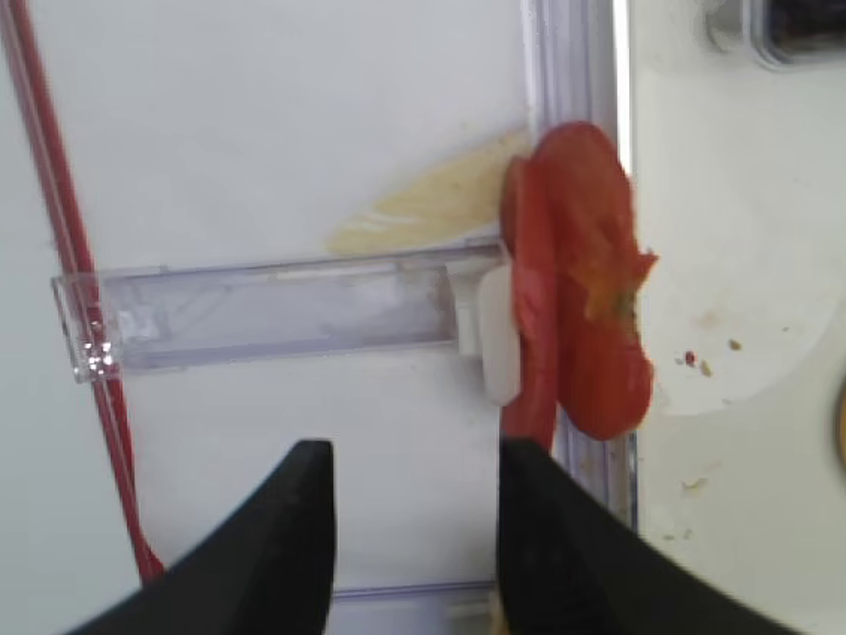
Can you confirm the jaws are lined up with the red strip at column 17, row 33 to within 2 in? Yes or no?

No.

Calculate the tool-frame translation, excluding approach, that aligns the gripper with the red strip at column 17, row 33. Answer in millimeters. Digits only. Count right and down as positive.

[-125, -71]

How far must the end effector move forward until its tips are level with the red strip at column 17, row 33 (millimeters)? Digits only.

150

